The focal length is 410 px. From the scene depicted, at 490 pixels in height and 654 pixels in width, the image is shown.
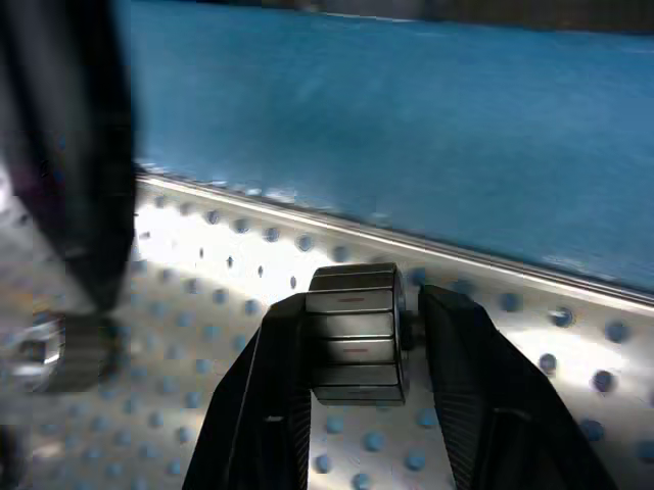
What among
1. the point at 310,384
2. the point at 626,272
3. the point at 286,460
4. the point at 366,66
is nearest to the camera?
the point at 286,460

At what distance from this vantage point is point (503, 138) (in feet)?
0.390

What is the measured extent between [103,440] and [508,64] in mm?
202

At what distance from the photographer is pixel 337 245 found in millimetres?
133

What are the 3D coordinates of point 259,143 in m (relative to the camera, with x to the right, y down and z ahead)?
(-0.025, -0.038, 0.147)

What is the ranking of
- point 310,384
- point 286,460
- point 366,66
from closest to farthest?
point 286,460
point 310,384
point 366,66

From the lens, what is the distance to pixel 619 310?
0.106 m

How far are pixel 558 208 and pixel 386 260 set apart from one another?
51 millimetres

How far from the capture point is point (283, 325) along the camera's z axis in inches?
3.16

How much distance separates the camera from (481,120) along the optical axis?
0.121 meters

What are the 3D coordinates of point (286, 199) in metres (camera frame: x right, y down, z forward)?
(-0.015, -0.016, 0.142)

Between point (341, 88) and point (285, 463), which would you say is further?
point (341, 88)

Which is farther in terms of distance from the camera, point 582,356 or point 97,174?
point 582,356

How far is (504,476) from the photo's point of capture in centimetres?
6.2

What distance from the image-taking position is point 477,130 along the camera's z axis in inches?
4.79

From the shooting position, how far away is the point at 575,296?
109mm

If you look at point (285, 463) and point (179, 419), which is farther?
point (179, 419)

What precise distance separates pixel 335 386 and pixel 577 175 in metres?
0.088

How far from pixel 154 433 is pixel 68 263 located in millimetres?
106

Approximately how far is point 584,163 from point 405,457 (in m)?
0.099

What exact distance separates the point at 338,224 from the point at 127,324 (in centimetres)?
9.6

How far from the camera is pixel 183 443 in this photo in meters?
0.150

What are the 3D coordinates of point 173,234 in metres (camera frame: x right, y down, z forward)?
(-0.060, -0.005, 0.155)
